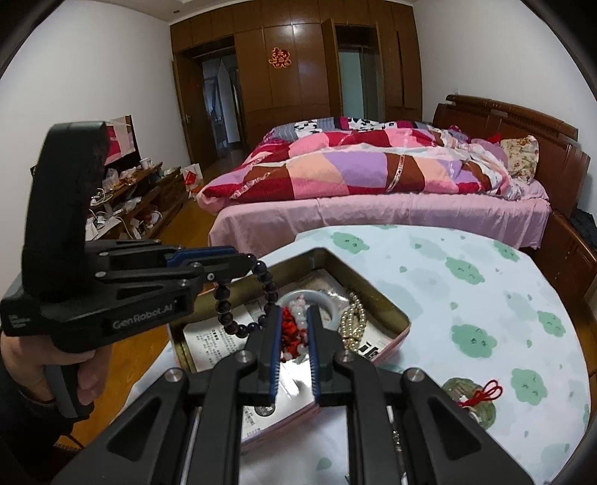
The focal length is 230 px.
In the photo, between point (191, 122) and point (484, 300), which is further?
point (191, 122)

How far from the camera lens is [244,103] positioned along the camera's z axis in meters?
2.637

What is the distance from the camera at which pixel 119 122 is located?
133.0 cm

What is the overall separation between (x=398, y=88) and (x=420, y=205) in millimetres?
2853

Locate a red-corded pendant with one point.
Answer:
(481, 397)

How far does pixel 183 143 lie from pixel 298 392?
3407 millimetres

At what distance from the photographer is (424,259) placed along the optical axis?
30.2 centimetres

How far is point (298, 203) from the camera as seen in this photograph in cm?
83.0

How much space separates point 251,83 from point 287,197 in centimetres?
272.2

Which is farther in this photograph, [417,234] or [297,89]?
[297,89]

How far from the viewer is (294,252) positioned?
1.129 ft

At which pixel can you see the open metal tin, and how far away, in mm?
(405,323), 192 mm

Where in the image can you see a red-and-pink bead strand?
(295,325)

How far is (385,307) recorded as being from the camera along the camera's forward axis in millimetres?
214

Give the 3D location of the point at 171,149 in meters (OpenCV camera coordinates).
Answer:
(-1.532, -1.339, 2.401)

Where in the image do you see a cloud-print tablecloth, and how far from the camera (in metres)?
[466,299], 0.233 metres

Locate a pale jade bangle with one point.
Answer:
(317, 299)

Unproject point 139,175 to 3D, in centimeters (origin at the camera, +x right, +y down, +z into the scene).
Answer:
(-118.8, -61.5, 142.4)

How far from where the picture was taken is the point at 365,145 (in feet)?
3.231

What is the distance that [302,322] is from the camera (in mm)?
112

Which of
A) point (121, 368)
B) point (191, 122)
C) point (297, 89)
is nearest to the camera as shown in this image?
point (121, 368)

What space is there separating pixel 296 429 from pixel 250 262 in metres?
0.151
